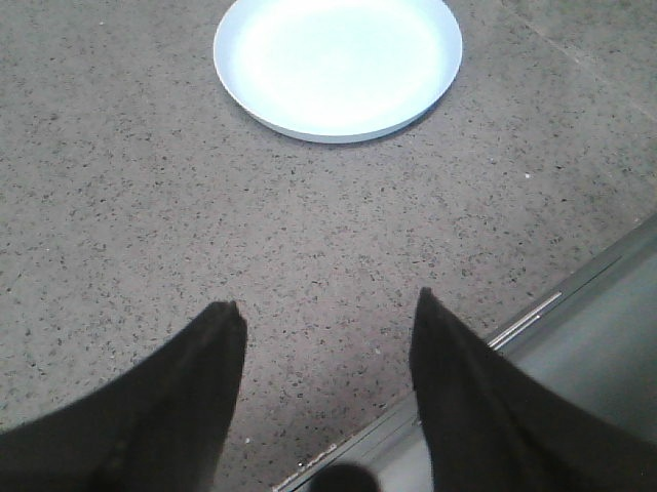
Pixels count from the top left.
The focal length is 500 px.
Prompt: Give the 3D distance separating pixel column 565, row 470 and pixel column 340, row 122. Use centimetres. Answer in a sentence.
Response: I'd say 31.0cm.

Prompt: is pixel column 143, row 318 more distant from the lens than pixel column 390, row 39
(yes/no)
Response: No

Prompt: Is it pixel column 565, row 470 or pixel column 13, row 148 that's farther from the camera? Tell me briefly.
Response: Pixel column 13, row 148.

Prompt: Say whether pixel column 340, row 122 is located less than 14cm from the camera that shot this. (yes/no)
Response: No

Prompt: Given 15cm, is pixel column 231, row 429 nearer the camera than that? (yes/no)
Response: No

